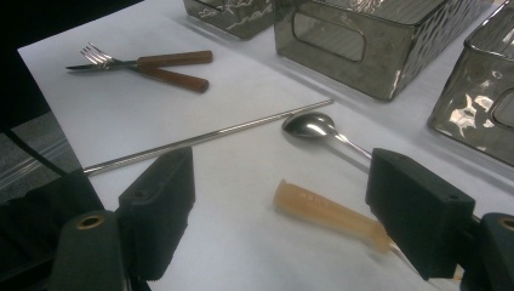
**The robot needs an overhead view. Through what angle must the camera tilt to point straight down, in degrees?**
40

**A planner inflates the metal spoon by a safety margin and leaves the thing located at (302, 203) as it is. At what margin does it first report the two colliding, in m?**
0.055

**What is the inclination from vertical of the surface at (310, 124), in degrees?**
81

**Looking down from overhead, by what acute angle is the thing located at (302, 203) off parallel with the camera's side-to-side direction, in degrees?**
27

